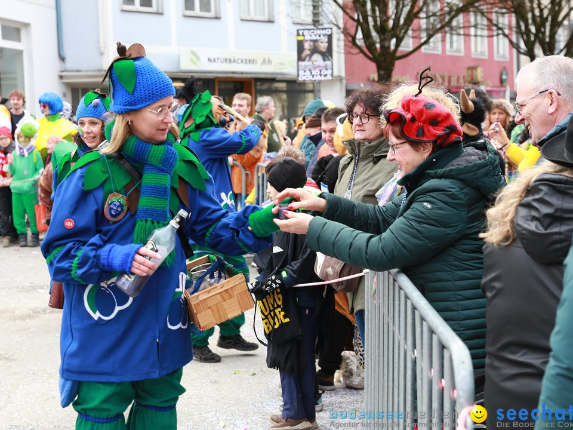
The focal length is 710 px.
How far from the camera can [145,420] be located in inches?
129

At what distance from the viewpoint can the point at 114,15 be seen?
70.6ft

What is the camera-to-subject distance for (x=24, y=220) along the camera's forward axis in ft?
37.5

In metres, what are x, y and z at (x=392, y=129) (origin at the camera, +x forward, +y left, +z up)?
(3.06, -0.45, 0.36)

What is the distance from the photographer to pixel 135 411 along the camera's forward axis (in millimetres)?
3342

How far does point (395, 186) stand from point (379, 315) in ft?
3.49

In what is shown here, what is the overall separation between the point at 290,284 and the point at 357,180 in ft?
2.48

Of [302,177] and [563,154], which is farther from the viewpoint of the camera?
[302,177]

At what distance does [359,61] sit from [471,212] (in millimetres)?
26507

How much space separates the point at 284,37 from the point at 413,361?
941 inches

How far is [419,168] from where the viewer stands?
2.95 meters

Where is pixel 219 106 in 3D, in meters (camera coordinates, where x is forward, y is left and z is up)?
(6.32, 0.59, 0.96)

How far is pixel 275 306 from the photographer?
4371 mm

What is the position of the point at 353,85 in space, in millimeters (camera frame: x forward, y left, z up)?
(28078, -2615, 5077)

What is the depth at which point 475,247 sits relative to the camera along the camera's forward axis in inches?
111

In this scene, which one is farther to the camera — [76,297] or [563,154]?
[76,297]

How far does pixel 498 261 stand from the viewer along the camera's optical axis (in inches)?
82.7

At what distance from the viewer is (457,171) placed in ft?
9.05

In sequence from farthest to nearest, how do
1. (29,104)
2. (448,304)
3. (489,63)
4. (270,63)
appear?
(489,63) > (270,63) > (29,104) > (448,304)

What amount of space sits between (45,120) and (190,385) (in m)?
6.58

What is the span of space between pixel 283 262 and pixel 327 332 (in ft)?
2.09

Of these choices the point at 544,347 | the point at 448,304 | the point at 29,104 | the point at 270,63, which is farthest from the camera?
the point at 270,63

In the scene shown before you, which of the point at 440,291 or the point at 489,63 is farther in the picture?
the point at 489,63
